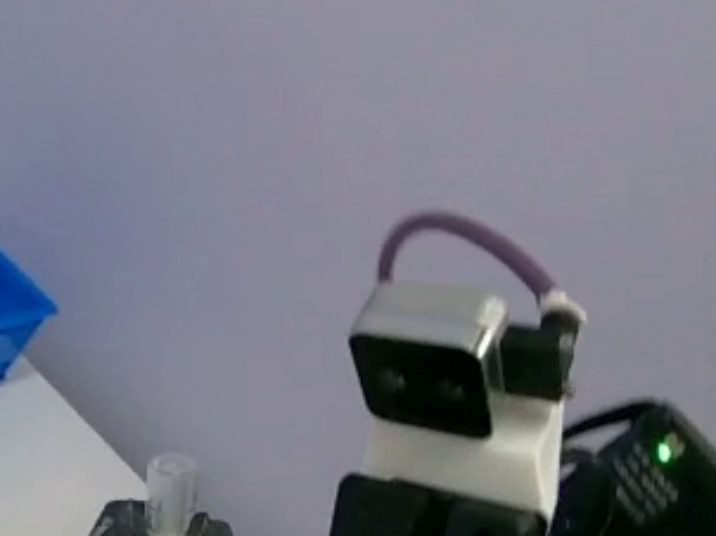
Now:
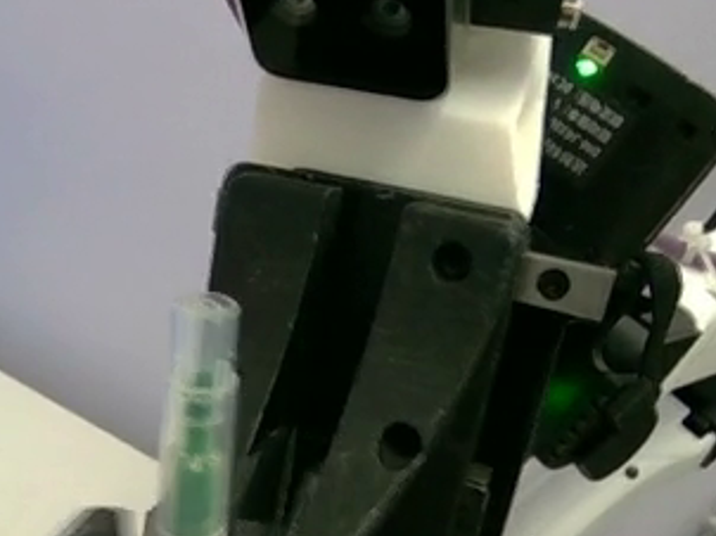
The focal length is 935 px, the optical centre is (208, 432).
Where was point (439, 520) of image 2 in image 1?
moved
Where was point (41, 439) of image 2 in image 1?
hidden
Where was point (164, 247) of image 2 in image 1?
[301, 379]
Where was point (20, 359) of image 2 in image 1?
[134, 445]
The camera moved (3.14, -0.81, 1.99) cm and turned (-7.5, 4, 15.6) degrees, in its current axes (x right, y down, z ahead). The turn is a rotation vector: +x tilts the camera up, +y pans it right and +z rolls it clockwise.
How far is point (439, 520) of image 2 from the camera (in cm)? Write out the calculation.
Same point in image 1: it moved, so can't triangulate
Estimated depth ≈ 17.2 cm
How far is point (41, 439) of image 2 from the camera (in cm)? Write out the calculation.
Same point in image 1: hidden, so can't triangulate
Estimated depth ≈ 75.0 cm
